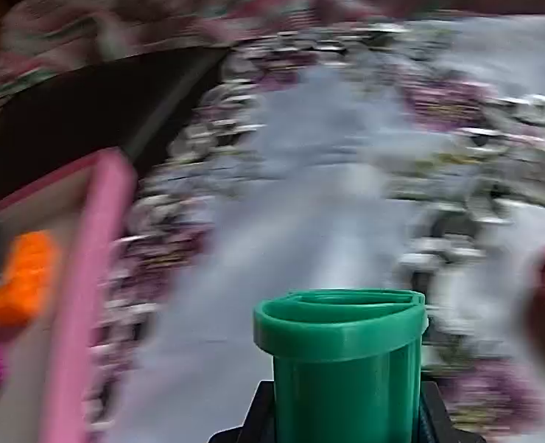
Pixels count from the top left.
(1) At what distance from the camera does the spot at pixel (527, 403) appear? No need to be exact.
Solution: 15 cm
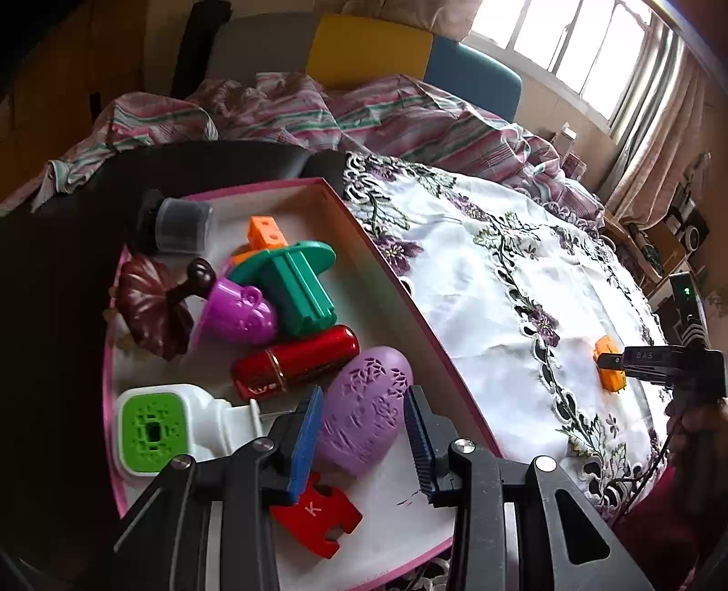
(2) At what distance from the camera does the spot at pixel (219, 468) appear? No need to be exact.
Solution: 7 cm
